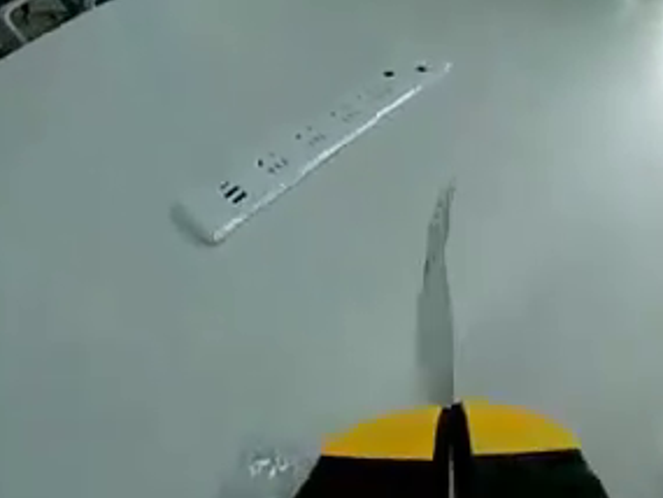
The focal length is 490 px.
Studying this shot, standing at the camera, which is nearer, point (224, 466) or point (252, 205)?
point (224, 466)

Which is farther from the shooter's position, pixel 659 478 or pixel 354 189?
pixel 354 189

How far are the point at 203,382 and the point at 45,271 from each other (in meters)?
0.169

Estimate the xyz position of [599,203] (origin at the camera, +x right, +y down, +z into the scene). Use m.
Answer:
(0.194, -0.030, 0.320)

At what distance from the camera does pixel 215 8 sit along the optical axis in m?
0.620

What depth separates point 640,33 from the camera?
49.5cm

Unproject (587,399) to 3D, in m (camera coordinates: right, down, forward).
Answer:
(0.133, 0.086, 0.232)

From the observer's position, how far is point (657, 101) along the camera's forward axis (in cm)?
39.7

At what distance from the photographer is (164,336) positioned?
290 mm

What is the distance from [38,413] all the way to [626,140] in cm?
49.5

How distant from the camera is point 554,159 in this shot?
1.166ft

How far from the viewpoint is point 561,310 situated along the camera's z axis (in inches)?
10.61

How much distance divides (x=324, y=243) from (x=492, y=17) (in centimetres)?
40.1

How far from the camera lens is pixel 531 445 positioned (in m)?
0.083

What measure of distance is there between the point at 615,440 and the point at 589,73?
385 millimetres

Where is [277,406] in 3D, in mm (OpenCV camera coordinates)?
(-31, 84, 255)

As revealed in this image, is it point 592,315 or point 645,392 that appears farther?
point 592,315

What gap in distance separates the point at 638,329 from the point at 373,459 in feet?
0.785

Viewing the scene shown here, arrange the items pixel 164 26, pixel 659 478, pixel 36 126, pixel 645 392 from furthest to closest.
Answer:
pixel 164 26 → pixel 36 126 → pixel 645 392 → pixel 659 478

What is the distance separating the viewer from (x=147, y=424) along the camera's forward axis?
0.253 meters

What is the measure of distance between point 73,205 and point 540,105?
42.3 centimetres

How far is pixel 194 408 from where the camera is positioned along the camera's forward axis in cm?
25.8

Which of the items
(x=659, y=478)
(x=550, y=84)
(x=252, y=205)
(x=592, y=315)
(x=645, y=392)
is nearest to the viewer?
(x=659, y=478)
